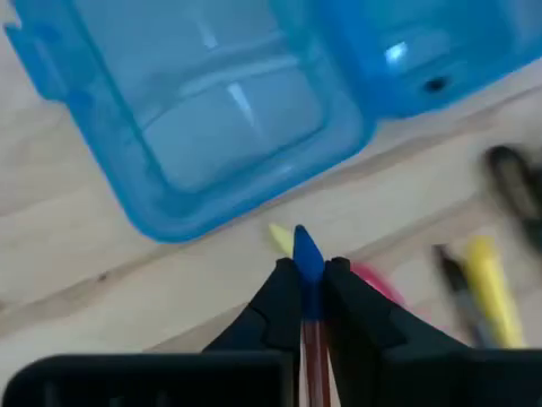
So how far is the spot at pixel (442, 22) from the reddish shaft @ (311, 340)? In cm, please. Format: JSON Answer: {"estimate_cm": 22.9}
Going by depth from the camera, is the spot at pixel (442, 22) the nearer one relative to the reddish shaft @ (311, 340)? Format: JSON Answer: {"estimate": false}
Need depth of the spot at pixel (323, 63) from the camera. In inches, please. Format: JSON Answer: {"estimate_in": 8.6}
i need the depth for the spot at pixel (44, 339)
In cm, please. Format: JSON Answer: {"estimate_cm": 19.2}
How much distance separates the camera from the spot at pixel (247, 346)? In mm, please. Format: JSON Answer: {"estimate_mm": 59}
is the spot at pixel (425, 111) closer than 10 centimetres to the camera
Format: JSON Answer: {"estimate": false}
